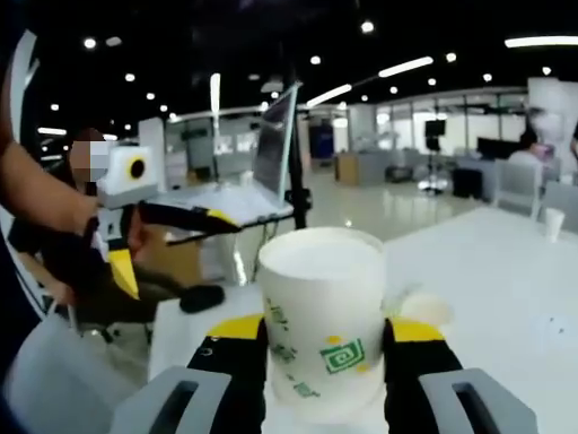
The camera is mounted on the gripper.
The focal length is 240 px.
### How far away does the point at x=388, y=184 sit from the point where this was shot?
Approximately 17.2 feet.

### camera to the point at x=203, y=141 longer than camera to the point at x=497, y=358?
yep

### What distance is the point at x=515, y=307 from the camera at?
About 0.8 feet.

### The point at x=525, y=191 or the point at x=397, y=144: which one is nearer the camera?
I'd say the point at x=525, y=191.

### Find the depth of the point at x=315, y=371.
0.3 feet from the camera.

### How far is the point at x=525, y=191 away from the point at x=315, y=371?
Approximately 7.5 feet.

